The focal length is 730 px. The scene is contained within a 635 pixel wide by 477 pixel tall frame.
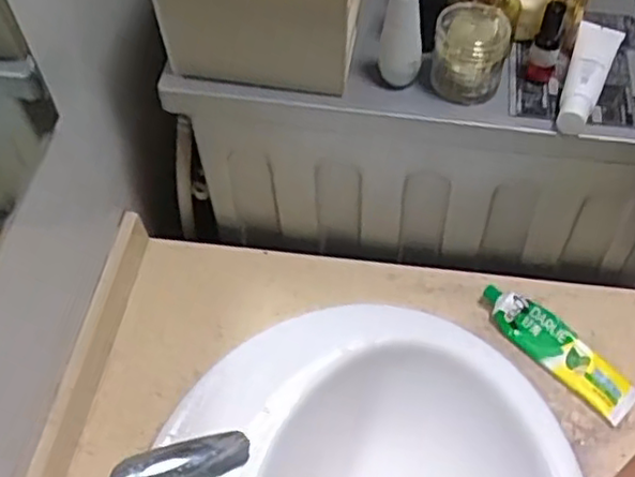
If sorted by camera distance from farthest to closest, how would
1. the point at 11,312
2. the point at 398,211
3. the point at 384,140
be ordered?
the point at 398,211
the point at 384,140
the point at 11,312

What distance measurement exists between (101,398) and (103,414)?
0.018m

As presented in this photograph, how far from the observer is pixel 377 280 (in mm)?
885

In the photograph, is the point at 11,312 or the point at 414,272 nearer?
the point at 11,312

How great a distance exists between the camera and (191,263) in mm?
897

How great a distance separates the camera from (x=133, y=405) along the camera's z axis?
31.45 inches

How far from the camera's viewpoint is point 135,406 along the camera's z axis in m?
0.798

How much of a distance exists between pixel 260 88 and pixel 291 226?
0.208 metres

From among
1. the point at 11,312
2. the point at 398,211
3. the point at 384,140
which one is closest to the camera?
the point at 11,312

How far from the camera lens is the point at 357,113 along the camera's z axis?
2.435 ft

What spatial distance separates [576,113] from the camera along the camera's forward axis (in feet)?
2.276

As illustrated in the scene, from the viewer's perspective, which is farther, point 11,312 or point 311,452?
point 311,452

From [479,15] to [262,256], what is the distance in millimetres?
383

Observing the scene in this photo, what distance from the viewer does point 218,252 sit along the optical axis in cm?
91.3

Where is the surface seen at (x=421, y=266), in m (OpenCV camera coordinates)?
(0.130, 0.034, 0.894)

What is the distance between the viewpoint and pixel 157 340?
0.838 meters

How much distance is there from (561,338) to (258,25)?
1.533 ft

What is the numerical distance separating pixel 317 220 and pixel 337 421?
0.800 ft

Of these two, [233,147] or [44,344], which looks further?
[233,147]

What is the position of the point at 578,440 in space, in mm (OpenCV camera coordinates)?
(284, 219, 753)

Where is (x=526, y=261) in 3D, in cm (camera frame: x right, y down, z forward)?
(25.9, 2.7, 87.6)

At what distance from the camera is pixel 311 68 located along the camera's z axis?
73.7 centimetres

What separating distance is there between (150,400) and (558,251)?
49.7 centimetres
